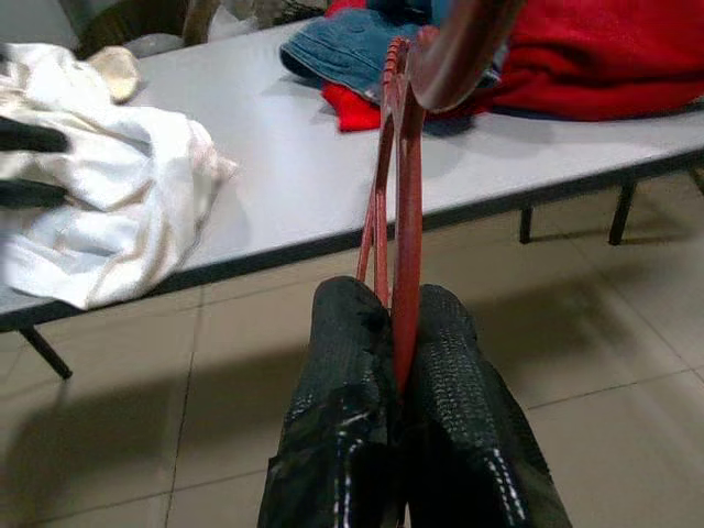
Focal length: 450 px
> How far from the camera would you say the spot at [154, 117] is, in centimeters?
28.9
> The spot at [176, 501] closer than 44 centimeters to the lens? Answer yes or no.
No
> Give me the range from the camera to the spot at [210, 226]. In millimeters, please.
290
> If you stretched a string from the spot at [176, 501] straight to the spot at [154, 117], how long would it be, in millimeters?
820
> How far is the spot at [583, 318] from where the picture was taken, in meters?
1.031
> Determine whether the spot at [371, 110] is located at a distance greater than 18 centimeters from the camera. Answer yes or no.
Yes
